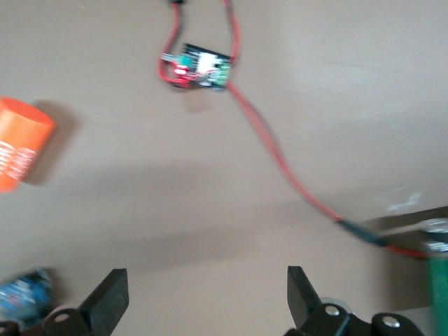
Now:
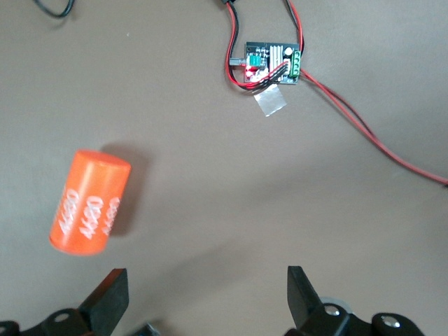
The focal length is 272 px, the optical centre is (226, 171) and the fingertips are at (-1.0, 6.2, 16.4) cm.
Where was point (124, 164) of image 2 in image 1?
[48, 121]
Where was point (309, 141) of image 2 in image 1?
[222, 146]
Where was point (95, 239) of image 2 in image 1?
[2, 179]
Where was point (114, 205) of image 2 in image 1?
[26, 154]
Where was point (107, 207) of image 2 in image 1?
[16, 154]
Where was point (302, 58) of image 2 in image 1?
[233, 71]
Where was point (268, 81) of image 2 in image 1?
[194, 83]
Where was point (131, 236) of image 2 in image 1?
[43, 187]
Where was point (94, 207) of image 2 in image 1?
[3, 151]
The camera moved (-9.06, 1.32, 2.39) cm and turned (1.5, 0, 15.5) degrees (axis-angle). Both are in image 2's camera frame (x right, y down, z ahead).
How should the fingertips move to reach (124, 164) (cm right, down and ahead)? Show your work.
Same point in image 1: (48, 121)
Lens distortion: small
Without the rotation = (48, 121) rotated by (-1.5, 0, -15.5) degrees = (42, 177)
Shift in x = 42 - 124 = -82 px
Pixels from centre = 42 - 226 = -184 px
Depth = (focal length * move right - pixels from centre * move ahead) / shift = (272 * (-9.06) - (-184) * 2.39) / (-82) = (-2464.32 - (-439.76)) / (-82) = -2024.56 / (-82) = 24.7 cm
Right of the camera = (x - centre x) * depth / focal length = (124 - 226) * 24.7 / 272 = -9.3 cm
Down from the camera = (y - centre y) * depth / focal length = (164 - 171) * 24.7 / 272 = -0.6 cm
Offset = (right, down, depth) - fingertips = (-9.3, -0.6, 24.7) - (-1.0, 6.2, 16.4) = (-8.3, -6.8, 8.3) cm
Between the fingers? no
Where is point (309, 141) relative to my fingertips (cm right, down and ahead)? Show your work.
Same point in image 1: (222, 146)
Lens distortion: small
Without the rotation = (222, 146) rotated by (-1.5, 0, -15.5) degrees = (216, 155)
Shift in x = 216 - 309 = -93 px
Pixels from centre = 216 - 226 = -10 px
Depth = (focal length * move right - pixels from centre * move ahead) / shift = (272 * (-9.06) - (-10) * 2.39) / (-93) = (-2464.32 - (-23.9)) / (-93) = -2440.42 / (-93) = 26.2 cm
Right of the camera = (x - centre x) * depth / focal length = (309 - 226) * 26.2 / 272 = 8.0 cm
Down from the camera = (y - centre y) * depth / focal length = (141 - 171) * 26.2 / 272 = -2.9 cm
Offset = (right, down, depth) - fingertips = (8.0, -2.9, 26.2) - (-1.0, 6.2, 16.4) = (9.0, -9.1, 9.8) cm
Between the fingers? no
